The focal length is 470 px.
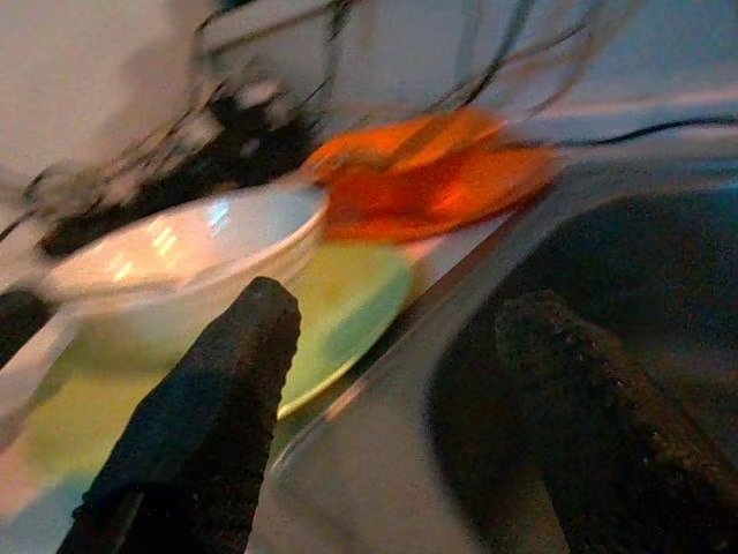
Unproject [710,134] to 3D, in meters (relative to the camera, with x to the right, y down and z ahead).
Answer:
(0.284, -0.112, 0.379)

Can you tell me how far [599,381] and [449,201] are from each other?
32.5cm

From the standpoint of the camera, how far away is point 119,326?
0.195 meters

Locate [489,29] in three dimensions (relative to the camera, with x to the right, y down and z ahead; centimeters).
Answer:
(11.7, -22.9, 43.8)

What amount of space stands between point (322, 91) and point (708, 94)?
1.423 feet

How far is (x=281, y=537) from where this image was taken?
154 millimetres

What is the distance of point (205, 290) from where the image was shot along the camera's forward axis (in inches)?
7.79

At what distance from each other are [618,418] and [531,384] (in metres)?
0.026

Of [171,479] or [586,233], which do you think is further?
[586,233]

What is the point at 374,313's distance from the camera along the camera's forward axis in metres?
0.250

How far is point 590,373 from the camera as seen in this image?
7.1 cm

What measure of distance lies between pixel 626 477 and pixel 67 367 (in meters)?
0.300

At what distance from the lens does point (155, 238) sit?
0.307m

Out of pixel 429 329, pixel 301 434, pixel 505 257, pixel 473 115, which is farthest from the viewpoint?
pixel 473 115

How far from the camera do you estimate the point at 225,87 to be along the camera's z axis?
0.727m

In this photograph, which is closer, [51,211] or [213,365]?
[213,365]

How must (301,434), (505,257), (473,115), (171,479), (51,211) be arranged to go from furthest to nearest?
(51,211), (473,115), (505,257), (301,434), (171,479)

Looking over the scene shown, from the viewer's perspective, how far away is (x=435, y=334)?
24.6 cm

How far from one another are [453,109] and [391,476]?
42.5 centimetres

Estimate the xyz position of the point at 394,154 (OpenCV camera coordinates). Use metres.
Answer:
(0.028, -0.117, 0.468)

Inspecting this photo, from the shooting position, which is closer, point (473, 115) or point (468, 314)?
point (468, 314)

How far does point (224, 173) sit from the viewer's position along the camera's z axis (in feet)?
2.110

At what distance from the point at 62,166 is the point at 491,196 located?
62.0 centimetres
